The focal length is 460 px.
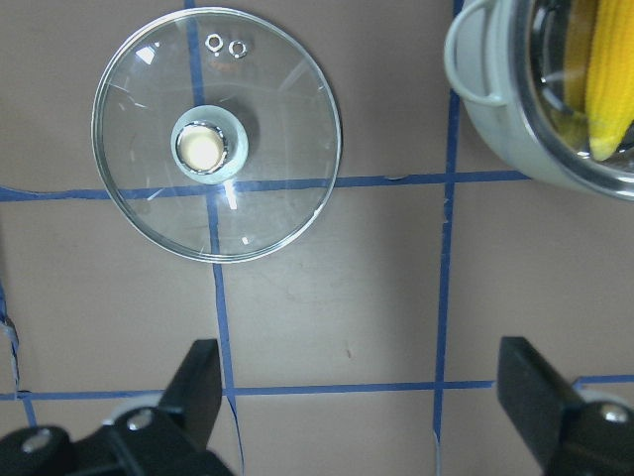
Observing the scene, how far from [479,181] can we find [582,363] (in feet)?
0.80

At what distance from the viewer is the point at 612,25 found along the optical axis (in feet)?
1.13

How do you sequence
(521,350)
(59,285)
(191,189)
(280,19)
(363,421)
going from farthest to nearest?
(363,421) > (59,285) > (191,189) > (280,19) > (521,350)

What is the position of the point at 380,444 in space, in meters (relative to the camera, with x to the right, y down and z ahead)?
(0.066, 0.246, 0.548)

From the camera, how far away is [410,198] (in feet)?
1.52

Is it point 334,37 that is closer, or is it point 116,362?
point 334,37

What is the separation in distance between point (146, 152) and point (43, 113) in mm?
102

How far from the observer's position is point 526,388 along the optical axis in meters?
0.12

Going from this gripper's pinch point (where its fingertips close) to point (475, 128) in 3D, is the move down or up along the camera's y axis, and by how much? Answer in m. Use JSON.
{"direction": "up", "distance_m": 0.133}

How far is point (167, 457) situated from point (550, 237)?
0.47 meters

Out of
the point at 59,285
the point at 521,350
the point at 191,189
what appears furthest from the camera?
the point at 59,285

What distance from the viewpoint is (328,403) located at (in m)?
0.53

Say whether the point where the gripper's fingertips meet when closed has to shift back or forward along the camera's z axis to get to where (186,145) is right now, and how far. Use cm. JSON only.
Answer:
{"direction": "forward", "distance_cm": 22.4}

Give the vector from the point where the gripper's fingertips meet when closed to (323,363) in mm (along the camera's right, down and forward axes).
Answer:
(-13, 103, 358)

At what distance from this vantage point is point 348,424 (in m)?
0.54

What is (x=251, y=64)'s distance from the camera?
1.402 ft

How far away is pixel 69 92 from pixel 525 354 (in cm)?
45.8

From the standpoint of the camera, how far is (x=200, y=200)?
1.524 ft

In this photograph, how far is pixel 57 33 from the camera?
420mm

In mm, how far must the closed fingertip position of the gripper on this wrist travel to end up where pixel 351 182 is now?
313

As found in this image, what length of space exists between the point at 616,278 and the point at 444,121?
0.25 meters

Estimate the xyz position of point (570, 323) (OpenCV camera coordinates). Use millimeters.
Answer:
(265, 95, 501)

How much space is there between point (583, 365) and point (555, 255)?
0.459 ft

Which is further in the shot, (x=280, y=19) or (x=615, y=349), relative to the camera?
(x=615, y=349)

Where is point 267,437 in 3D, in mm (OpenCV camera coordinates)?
(-67, 238, 547)

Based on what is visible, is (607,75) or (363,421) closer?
(607,75)

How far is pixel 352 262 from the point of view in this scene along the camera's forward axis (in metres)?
0.48
